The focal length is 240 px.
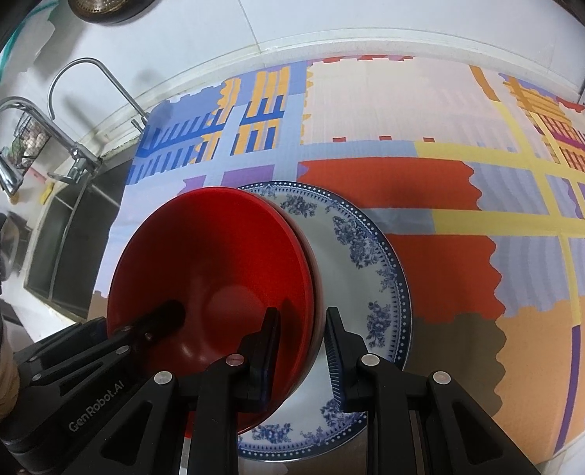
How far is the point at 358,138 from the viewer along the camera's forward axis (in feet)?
0.77

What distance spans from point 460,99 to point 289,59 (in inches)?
10.73

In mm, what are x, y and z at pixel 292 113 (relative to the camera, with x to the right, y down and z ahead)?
(-1, -158, 279)

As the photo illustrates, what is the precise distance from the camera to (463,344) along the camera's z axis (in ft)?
0.43

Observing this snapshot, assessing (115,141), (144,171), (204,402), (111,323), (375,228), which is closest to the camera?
(204,402)

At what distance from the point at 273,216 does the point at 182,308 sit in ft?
0.32

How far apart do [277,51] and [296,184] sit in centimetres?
29.3

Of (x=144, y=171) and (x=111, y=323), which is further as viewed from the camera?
(x=144, y=171)

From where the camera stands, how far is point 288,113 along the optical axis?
28.1cm

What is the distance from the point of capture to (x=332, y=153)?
0.23m

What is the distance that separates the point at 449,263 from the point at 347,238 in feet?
0.28

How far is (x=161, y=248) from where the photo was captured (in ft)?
0.46

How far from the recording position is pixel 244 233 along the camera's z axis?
0.439ft

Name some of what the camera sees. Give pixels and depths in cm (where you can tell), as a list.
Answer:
- white tiled wall [336, 16]
- bowls [219, 262]: 15.1 cm

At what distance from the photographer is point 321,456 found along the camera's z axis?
0.401 ft

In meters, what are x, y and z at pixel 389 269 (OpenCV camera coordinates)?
(0.063, 0.021, 0.148)

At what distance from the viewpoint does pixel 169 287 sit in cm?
14.7

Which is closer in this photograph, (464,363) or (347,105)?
(464,363)
